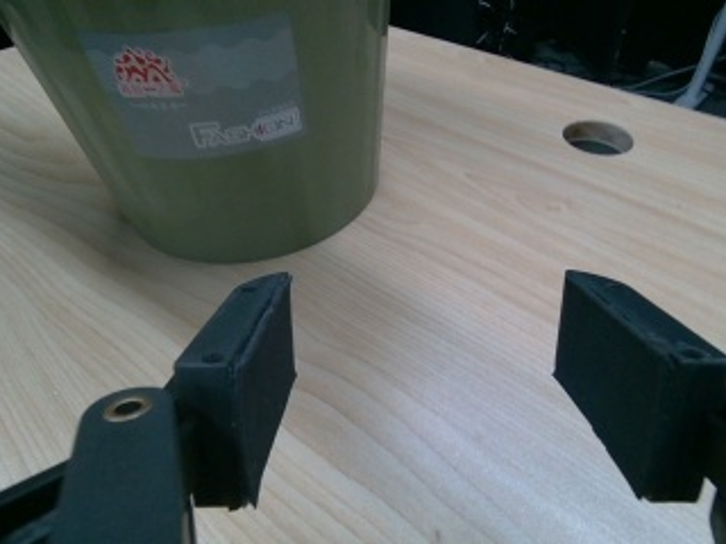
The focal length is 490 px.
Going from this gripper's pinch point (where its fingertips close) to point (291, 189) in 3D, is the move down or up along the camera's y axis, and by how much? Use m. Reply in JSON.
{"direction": "up", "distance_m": 0.048}

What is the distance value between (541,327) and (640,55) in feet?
6.803

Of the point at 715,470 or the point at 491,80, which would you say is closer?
the point at 715,470

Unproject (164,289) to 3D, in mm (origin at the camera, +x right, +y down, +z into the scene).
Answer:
(-104, 9, 263)

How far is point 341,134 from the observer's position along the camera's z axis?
0.815 feet

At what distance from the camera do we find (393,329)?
0.776ft

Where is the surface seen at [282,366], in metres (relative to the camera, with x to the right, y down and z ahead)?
(-0.015, 0.018, 0.093)

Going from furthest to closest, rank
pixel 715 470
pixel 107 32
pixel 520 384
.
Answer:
pixel 520 384
pixel 107 32
pixel 715 470

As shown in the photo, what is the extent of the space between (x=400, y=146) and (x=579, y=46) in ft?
5.606

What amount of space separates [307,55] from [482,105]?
0.728ft

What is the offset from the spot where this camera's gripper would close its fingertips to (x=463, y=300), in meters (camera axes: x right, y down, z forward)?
(0.037, 0.008, 0.136)

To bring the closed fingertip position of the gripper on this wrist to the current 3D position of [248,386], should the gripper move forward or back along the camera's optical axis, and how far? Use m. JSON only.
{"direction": "back", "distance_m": 0.038}

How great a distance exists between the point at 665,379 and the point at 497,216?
0.234m

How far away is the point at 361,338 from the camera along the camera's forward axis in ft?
0.767

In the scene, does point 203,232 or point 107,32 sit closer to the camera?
point 107,32

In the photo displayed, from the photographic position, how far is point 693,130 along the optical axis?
35.2cm

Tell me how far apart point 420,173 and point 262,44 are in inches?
6.14

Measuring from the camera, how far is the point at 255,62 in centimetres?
19.9

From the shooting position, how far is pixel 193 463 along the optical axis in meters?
0.071

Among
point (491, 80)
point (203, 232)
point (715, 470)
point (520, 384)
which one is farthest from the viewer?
point (491, 80)

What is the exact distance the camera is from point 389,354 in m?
0.227

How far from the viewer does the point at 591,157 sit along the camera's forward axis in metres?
0.333

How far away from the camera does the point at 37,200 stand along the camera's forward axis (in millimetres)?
325

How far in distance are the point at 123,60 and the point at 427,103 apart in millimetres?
257

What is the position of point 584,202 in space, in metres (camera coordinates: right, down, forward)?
(0.137, -0.043, 0.299)

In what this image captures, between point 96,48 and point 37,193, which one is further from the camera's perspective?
point 37,193

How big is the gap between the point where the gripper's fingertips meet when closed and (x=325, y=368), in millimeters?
121
